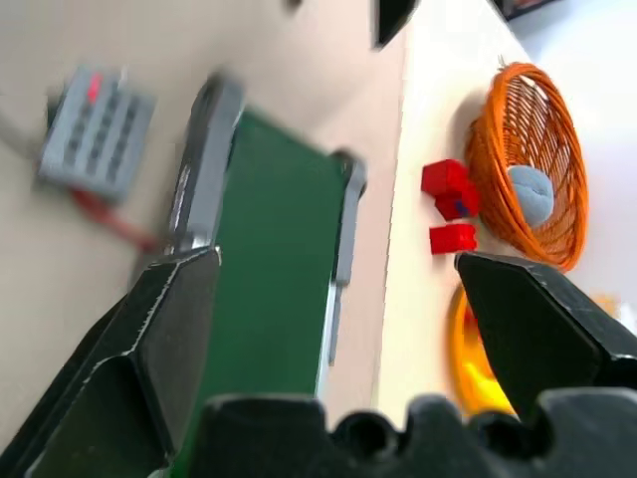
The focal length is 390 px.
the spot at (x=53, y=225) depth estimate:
7.8 inches
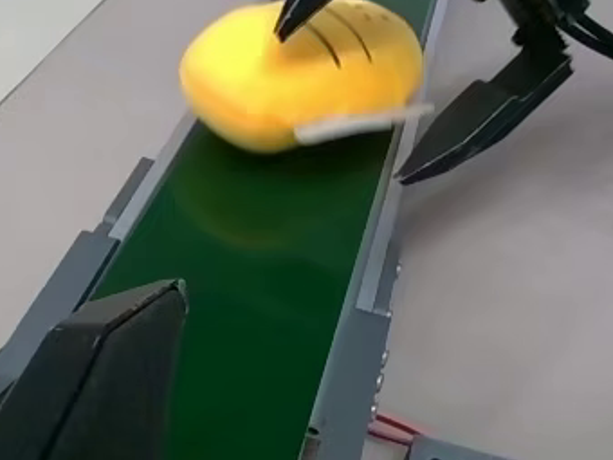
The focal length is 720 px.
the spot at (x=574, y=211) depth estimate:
14.8 inches
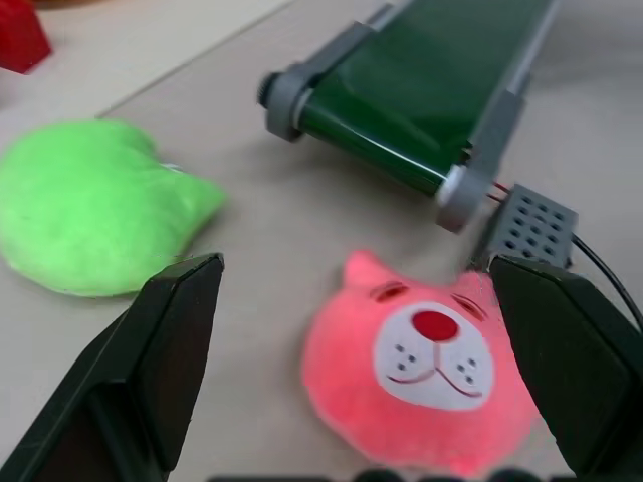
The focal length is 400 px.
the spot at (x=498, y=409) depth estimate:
5.4 inches
